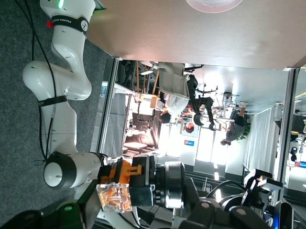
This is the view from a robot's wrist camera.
The Euclidean distance from the orange switch at pixel (125, 171) to the surface at (25, 57) measures 89.7 cm.
The surface at (25, 57) appears at a camera distance of 79.5 cm.
In this image, the depth of the surface at (86, 129) is roughly 130.0 cm.
Measured point to point, the surface at (86, 129) and the surface at (47, 159) are 76.0 cm apart.
